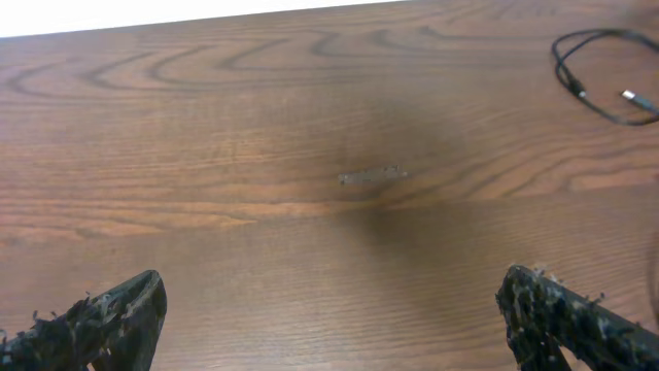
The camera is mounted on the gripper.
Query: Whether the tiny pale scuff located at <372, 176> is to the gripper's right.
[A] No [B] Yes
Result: [B]
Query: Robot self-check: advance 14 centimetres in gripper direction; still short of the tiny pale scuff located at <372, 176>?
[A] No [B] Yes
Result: [B]
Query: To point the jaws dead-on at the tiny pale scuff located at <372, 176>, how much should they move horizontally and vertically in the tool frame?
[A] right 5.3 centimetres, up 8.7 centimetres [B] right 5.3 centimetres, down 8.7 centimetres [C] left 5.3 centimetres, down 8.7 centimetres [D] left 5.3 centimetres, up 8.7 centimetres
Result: [B]
